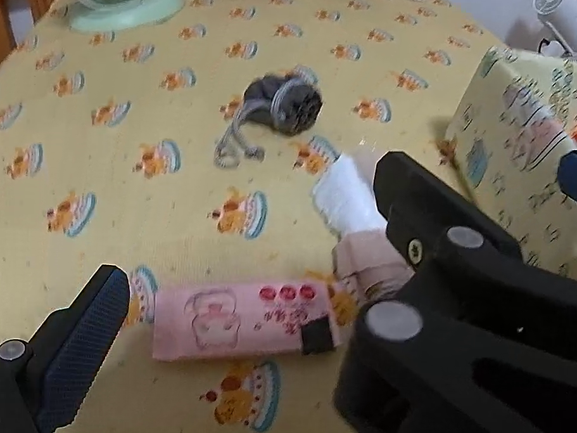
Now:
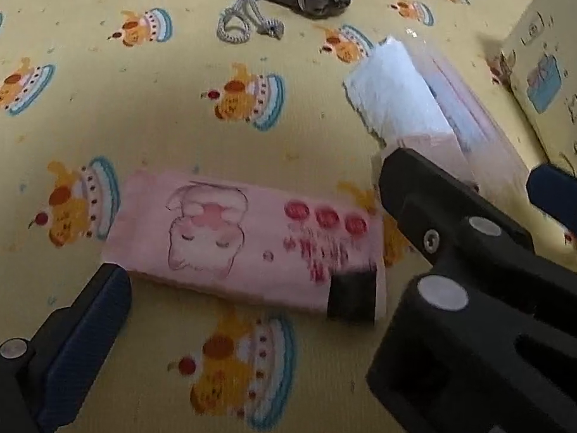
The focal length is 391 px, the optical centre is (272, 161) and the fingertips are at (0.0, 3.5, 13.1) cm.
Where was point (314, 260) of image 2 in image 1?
[286, 322]
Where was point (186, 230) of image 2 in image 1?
[202, 324]
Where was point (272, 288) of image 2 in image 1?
[263, 345]
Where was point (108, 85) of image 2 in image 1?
[139, 211]
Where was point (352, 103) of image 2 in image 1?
[317, 209]
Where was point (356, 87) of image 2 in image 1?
[319, 197]
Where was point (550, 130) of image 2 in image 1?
[483, 201]
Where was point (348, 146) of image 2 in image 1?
[314, 242]
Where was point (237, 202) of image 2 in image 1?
[230, 299]
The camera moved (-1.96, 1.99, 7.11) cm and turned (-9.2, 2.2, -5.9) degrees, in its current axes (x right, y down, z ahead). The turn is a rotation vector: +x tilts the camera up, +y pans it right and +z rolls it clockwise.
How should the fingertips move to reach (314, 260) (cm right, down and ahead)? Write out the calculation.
Same point in image 1: (286, 322)
Lens distortion: small
Corrected for the turn = (286, 322) rotated by (9.2, -2.2, 5.9) degrees = (258, 252)
Shift in x = 258 - 314 = -56 px
Pixels from centre = 258 - 272 = -14 px
Depth = (focal length × move right - pixels from centre × move ahead) / shift = (391 × (-1.96) - (-14) × 7.11) / (-56) = (-766.36 - (-99.54)) / (-56) = -666.82 / (-56) = 11.9 cm
Right of the camera = (x - centre x) × depth / focal length = (314 - 272) × 11.9 / 391 = 1.3 cm
Down from the camera = (y - centre y) × depth / focal length = (260 - 161) × 11.9 / 391 = 3.0 cm
From the fingertips = (right, down, depth) - fingertips = (1.3, 3.0, 11.9) - (0.0, 3.5, 13.1) = (1.3, -0.5, -1.2) cm
Would the fingertips close on that exact spot? yes
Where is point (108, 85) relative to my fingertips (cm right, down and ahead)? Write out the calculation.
Same point in image 1: (139, 211)
Lens distortion: too large to triangulate
Depth ≈ 17.0 cm
Right of the camera ≈ -7.7 cm
Down from the camera ≈ -3.6 cm
From the fingertips = (right, down, depth) - fingertips = (-7.7, -3.6, 17.0) - (0.0, 3.5, 13.1) = (-7.7, -7.1, 3.9) cm
Would the fingertips close on that exact spot? no
